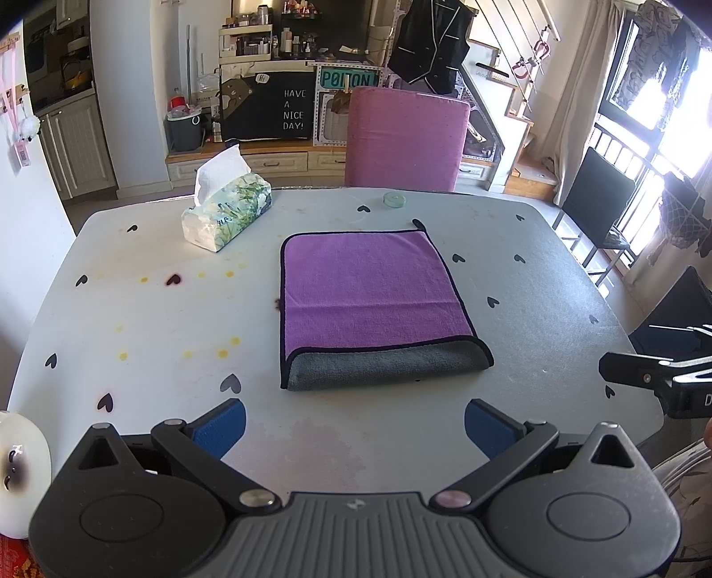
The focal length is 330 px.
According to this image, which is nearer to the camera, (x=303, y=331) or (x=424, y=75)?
(x=303, y=331)

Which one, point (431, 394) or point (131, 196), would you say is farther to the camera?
point (131, 196)

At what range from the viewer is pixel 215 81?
174.1 centimetres

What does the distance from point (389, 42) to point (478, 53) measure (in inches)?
22.87

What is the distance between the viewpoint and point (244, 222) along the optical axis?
56.7 centimetres

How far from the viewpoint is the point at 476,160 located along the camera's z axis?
86.95 inches

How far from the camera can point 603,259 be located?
2013 millimetres

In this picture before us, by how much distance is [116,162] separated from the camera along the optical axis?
5.402 feet

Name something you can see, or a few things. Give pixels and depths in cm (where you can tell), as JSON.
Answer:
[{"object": "counter", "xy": [133, 311], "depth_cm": 44.6}, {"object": "window", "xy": [662, 89]}]

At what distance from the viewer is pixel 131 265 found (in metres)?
0.506

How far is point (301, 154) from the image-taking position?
1.970 meters

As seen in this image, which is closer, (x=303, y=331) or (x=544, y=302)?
(x=303, y=331)

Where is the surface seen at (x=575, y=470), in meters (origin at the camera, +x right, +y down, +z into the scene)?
(0.053, 0.035, 0.061)

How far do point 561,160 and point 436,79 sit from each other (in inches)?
59.91

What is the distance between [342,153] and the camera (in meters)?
2.013

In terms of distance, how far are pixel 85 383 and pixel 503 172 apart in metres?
2.814

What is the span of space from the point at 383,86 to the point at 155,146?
1.519 metres

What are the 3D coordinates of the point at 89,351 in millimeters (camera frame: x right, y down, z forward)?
(-408, 43, 390)
